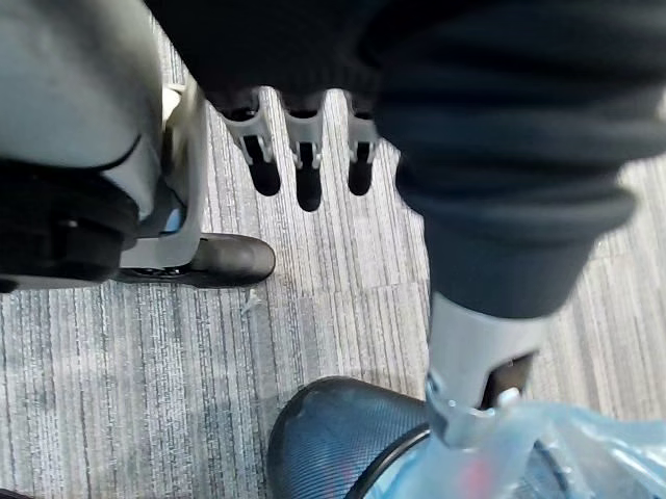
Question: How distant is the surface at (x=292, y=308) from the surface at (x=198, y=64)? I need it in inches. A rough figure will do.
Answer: 15 inches.

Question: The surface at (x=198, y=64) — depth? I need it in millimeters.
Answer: 61 millimeters.

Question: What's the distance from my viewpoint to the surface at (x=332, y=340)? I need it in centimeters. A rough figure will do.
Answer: 43 centimeters.

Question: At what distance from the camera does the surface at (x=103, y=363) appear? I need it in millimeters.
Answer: 345 millimeters.

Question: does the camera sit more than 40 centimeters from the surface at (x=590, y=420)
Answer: No.

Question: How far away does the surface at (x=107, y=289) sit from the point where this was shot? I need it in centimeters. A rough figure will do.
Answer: 35 centimeters.

